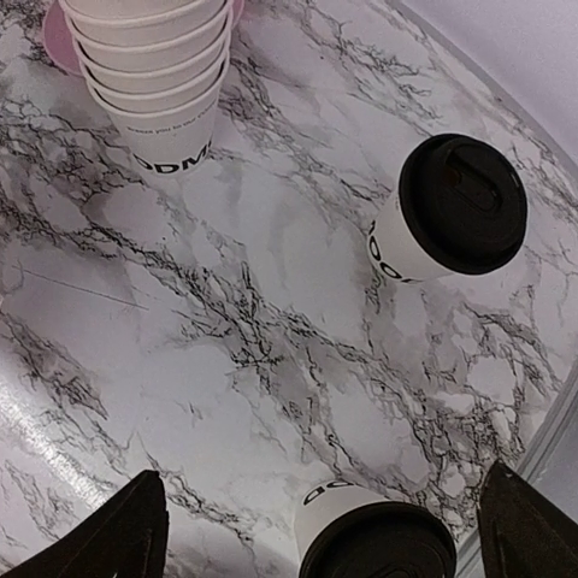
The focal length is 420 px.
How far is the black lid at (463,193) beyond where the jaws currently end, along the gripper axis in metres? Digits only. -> 0.163
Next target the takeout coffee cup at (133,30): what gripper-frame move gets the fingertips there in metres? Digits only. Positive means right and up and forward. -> (-0.080, 0.123, 0.114)
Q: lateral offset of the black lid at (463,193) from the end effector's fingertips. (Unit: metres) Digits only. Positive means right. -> 0.081
